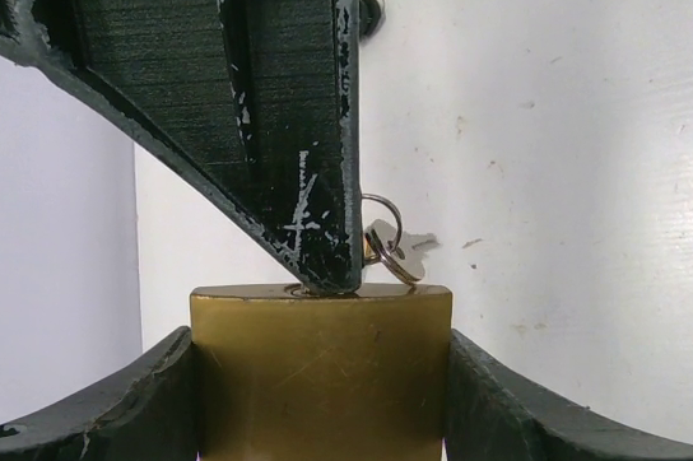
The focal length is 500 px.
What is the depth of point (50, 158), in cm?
61.5
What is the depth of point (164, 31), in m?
0.097
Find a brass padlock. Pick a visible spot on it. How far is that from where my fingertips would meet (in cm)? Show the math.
Where the fingertips would meet: at (325, 339), depth ≈ 14.9 cm
Brass padlock: at (322, 387), depth ≈ 12.2 cm
Forward = object depth − fingertip depth = 12.2 − 14.9 = -2.7 cm
Right of the fingertips ≈ -0.1 cm
Down from the fingertips ≈ 0.9 cm
Total distance = √(forward² + right² + down²) = √((-2.7)² + (-0.1)² + 0.9²) = 2.8 cm
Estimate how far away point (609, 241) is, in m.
0.297
